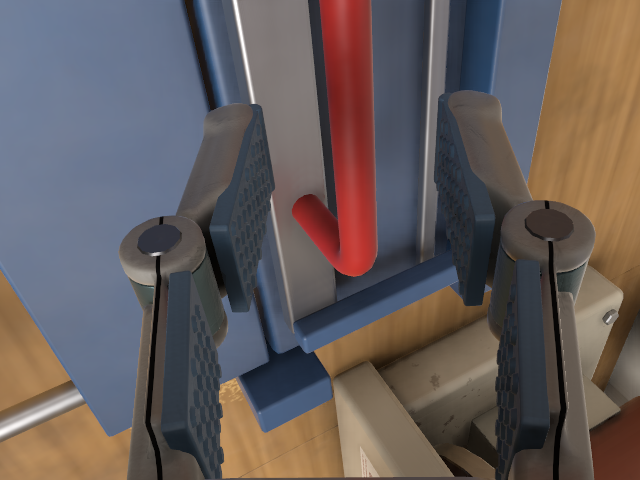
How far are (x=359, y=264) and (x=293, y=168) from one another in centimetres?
4.6

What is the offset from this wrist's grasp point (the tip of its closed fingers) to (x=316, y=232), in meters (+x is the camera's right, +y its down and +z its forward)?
(-0.008, 0.012, 0.073)

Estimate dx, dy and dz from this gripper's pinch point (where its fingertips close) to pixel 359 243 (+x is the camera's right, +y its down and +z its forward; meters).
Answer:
(0.005, 0.015, 0.046)

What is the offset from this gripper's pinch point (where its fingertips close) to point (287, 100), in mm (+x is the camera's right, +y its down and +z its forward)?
(-18, -31, 58)

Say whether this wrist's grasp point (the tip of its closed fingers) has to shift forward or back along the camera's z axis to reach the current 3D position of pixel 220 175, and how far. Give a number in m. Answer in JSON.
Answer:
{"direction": "back", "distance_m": 0.018}

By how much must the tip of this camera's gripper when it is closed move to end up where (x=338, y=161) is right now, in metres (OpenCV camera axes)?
(-0.002, -0.007, 0.027)

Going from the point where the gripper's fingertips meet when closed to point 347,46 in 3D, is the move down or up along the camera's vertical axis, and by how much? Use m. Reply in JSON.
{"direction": "up", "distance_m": 0.030}

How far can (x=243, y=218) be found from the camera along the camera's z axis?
0.383ft

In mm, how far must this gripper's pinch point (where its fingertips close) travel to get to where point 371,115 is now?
27

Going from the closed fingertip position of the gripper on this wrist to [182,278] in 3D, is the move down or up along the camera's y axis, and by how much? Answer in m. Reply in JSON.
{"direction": "down", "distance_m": 0.021}

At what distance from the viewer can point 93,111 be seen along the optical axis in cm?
18.1

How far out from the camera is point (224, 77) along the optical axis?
195mm

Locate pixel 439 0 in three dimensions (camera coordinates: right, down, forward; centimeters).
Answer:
(4.2, -8.4, 21.0)

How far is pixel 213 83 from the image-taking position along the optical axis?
0.648 ft

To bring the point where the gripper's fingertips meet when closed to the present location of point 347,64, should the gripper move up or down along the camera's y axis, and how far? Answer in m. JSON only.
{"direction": "up", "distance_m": 0.027}

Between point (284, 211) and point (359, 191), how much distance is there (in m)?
0.059

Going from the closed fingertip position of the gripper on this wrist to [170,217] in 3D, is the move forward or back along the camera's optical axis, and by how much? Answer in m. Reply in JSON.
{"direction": "back", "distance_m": 0.026}

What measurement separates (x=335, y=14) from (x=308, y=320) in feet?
0.501

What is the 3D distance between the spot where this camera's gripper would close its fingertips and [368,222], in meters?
0.043

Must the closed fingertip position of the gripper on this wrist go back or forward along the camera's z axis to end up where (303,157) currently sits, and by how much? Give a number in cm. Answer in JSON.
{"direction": "forward", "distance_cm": 7.5}
